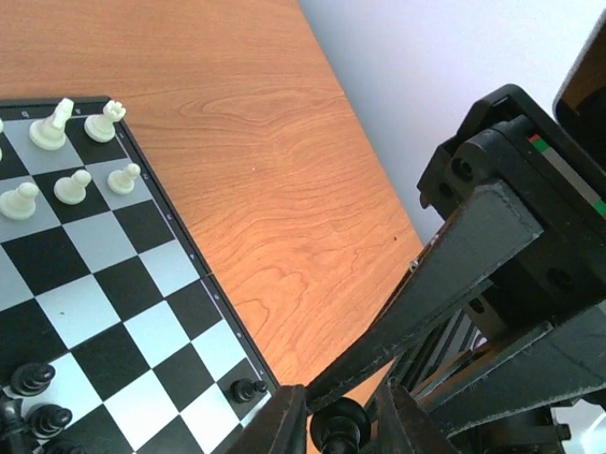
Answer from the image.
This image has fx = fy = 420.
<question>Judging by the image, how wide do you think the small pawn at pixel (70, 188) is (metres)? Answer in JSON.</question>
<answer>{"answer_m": 0.014}</answer>
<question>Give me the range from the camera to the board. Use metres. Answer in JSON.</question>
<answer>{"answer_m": 0.241}</answer>
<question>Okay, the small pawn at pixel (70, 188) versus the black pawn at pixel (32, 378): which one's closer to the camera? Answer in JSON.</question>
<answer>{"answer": "black pawn"}</answer>
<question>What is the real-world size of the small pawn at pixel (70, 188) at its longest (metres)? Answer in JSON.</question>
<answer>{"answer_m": 0.022}</answer>
